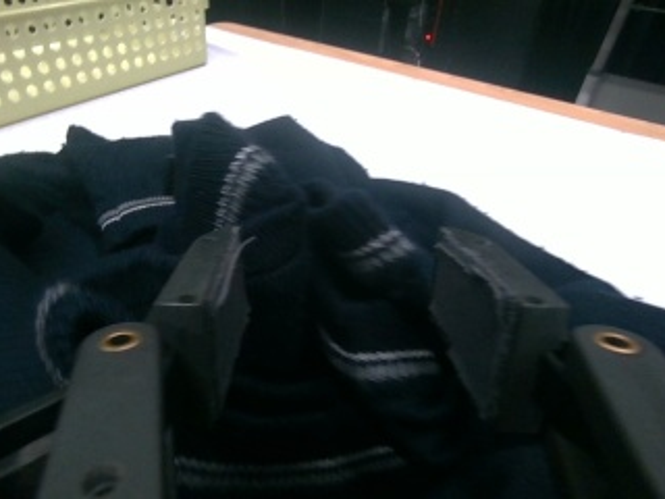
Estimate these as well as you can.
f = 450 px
Q: point 483,63 or point 381,138 nearer to camera
A: point 381,138
Q: camera to point 439,132 distance pls
Use centimeters.
A: 39.0
Q: How far is point 188,304 from where the picture was taken? Use centimeters.
A: 7.3
Q: Is point 651,204 nearer to the camera than point 628,73, or the other way round?
A: point 651,204
Q: How far does the camera sit from point 427,50? Use centimeters.
A: 185.7
Q: Please determine how far apart point 188,304 and point 427,50 are. Use centimeters.
A: 200.3
